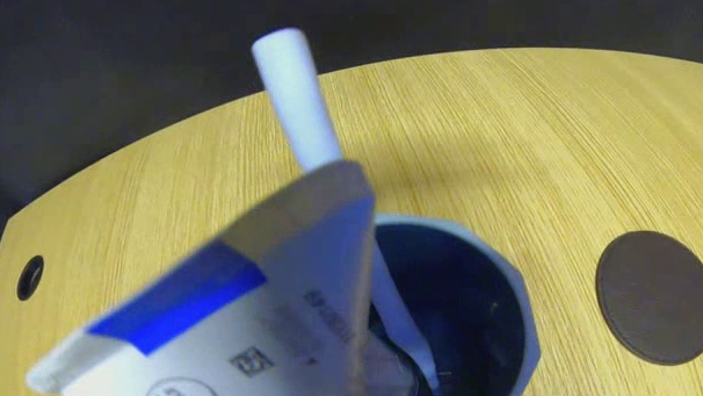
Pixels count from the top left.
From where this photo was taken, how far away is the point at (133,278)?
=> It's about 30.7 centimeters away.
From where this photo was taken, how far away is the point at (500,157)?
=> It's about 30.6 centimeters away.
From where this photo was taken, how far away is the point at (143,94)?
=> It's about 31.5 centimeters away.
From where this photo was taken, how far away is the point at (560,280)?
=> It's about 22.6 centimeters away.
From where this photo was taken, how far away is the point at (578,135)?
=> It's about 31.1 centimeters away.
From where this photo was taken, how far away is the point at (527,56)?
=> It's about 38.4 centimeters away.
